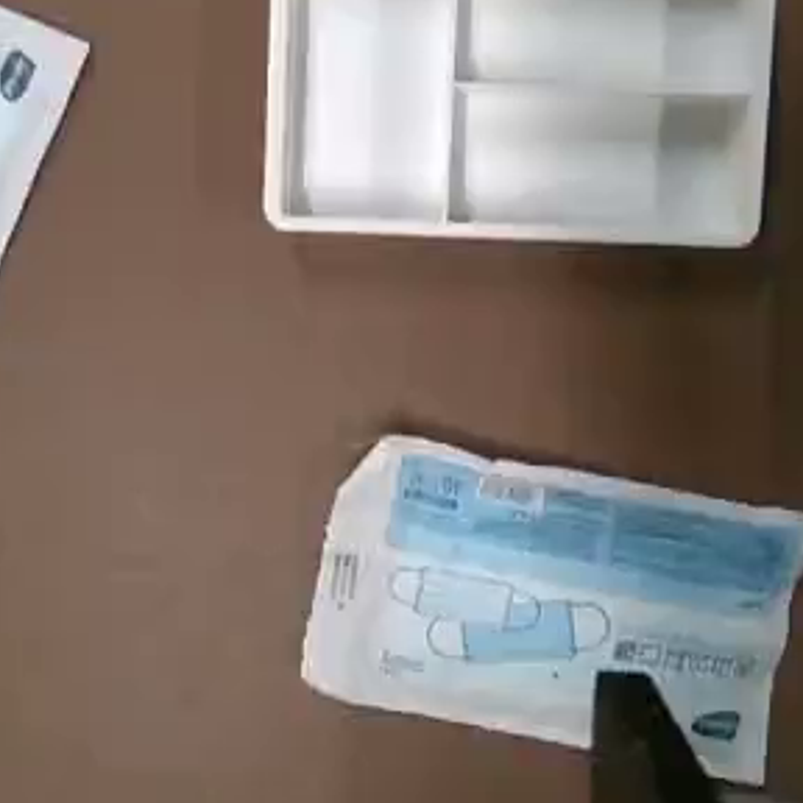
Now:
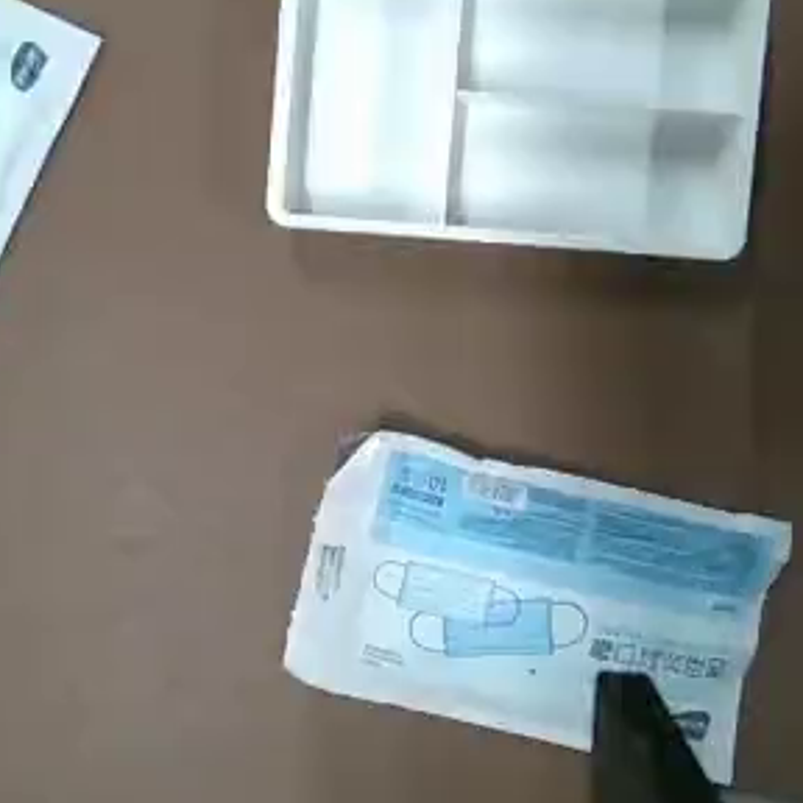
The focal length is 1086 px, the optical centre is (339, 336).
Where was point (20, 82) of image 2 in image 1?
[9, 92]
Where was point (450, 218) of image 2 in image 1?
[452, 215]
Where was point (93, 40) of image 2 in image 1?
[81, 46]
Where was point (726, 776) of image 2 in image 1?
[756, 776]
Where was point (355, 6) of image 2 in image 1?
[348, 0]
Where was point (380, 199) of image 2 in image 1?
[380, 198]
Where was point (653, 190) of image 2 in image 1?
[662, 178]
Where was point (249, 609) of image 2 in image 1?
[263, 621]
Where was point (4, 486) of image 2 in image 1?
[10, 504]
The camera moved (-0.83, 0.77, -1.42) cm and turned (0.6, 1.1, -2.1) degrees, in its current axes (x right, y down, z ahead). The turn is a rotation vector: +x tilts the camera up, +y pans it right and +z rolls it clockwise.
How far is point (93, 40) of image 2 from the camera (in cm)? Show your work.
Match in image 1: (81, 46)
Lens distortion: small
Corrected for the turn = (81, 46) rotated by (-0.6, -1.1, 2.1) degrees = (70, 47)
Disparity in x = 70 − 93 = -23 px
Pixels from centre = 70 − 339 = -269 px
Depth = (focal length × move right − pixels from centre × move ahead) ÷ disparity = (1086 × (-0.83) − (-269) × (-1.42)) ÷ (-23) = (-901.38 − 381.98) ÷ (-23) = -1283.36 ÷ (-23) = 55.8 cm
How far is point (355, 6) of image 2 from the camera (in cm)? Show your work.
Match in image 1: (348, 0)
Lens distortion: small
Corrected for the turn = (348, 0) rotated by (-0.6, -1.1, 2.1) degrees = (339, 13)
Disparity in x = 339 − 355 = -16 px
Pixels from centre = 339 − 339 = 0 px
Depth = (focal length × move right − pixels from centre × move ahead) ÷ disparity = (1086 × (-0.83) − 0 × (-1.42)) ÷ (-16) = (-901.38 − 0) ÷ (-16) = -901.38 ÷ (-16) = 56.3 cm
